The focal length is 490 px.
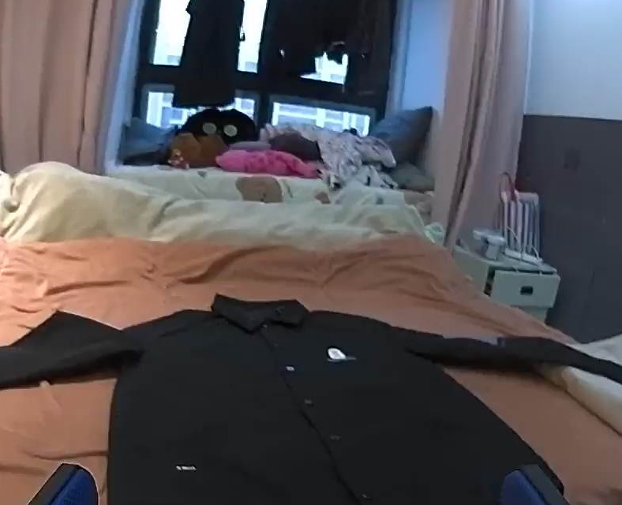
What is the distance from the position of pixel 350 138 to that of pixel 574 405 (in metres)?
1.771

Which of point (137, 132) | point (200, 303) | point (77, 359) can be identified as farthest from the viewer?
point (137, 132)

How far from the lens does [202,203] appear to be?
149.4cm

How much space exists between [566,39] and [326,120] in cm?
141.6

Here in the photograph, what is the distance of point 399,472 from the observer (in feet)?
1.458

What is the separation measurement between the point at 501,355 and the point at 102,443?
63.6 centimetres

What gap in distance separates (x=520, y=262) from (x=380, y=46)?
1.438 meters

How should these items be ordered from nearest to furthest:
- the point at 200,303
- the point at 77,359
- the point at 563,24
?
1. the point at 77,359
2. the point at 200,303
3. the point at 563,24

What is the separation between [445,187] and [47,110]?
1.675 m

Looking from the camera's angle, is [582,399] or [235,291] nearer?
[582,399]

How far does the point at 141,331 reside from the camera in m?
0.751

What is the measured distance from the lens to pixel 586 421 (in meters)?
0.614

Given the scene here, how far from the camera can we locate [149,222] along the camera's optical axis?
1.362 metres

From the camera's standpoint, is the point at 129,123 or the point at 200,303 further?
the point at 129,123

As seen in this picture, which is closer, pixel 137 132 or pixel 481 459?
pixel 481 459

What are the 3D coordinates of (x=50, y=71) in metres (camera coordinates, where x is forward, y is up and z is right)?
(1.605, 0.746, -0.999)

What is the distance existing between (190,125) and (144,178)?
628mm

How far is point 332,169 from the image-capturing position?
6.838ft

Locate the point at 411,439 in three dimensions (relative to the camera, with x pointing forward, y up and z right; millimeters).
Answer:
(510, -210, 116)

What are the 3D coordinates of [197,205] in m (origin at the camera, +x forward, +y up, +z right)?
(1.474, 0.151, -0.349)

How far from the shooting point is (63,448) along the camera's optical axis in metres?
0.443

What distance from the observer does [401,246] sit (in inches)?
51.80

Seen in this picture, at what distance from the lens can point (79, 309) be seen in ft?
2.840
